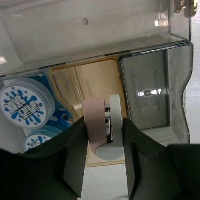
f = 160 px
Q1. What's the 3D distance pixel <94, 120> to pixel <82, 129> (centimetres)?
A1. 1.7 centimeters

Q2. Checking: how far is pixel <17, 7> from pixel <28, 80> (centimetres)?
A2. 10.5 centimeters

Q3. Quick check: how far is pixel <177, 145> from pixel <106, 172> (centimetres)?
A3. 35.0 centimeters

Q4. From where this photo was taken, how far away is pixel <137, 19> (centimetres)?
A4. 21.0 centimeters

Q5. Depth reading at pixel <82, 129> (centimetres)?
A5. 11.6 centimeters

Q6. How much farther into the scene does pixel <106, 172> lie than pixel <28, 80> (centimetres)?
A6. 15.6 centimeters

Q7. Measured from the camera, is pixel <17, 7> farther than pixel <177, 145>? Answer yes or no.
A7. yes

